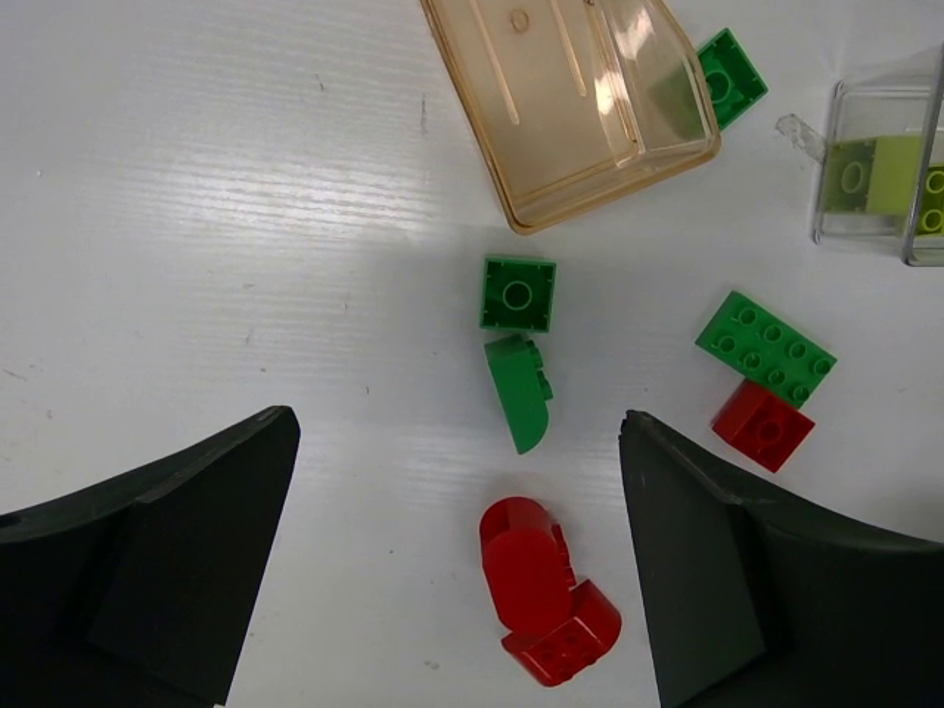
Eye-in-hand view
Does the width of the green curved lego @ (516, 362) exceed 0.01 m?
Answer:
Yes.
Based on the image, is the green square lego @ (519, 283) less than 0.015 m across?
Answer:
No.
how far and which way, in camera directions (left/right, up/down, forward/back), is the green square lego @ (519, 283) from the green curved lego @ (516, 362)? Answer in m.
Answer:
Right: 0.001 m, up: 0.034 m and forward: 0.001 m.
